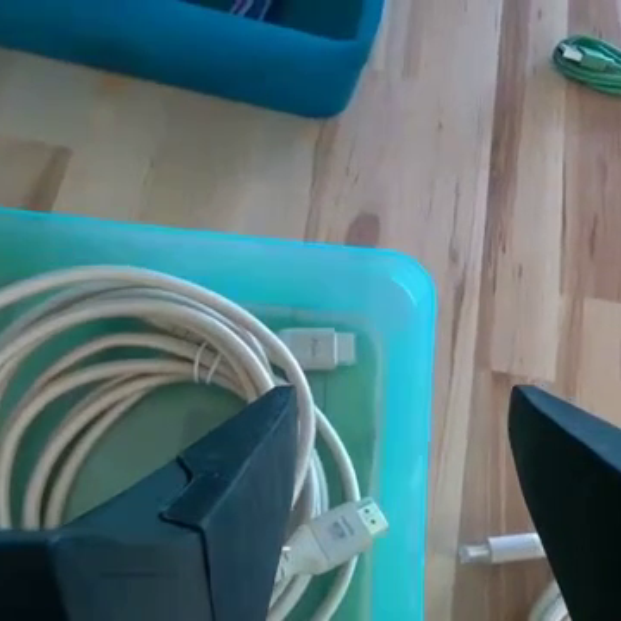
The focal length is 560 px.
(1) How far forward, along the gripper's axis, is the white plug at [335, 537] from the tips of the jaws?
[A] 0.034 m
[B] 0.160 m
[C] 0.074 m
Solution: [C] 0.074 m
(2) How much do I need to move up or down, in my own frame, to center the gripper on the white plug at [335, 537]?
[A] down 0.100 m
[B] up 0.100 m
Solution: [A] down 0.100 m
